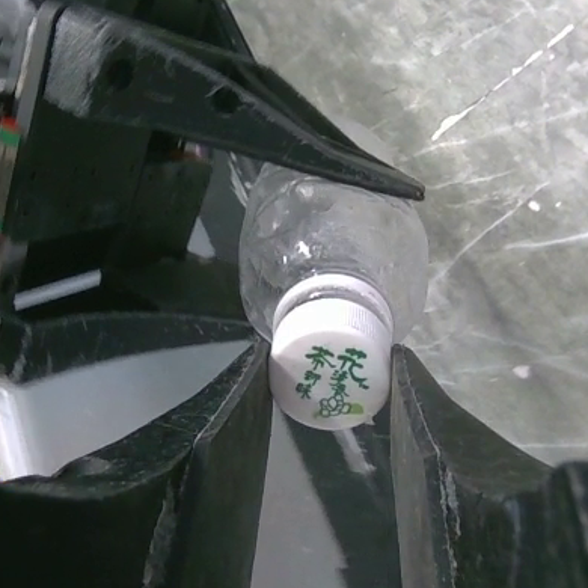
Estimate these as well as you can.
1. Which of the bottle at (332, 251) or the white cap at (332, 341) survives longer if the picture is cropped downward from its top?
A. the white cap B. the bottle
A.
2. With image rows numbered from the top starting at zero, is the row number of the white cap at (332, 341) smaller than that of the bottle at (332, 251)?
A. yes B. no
B.
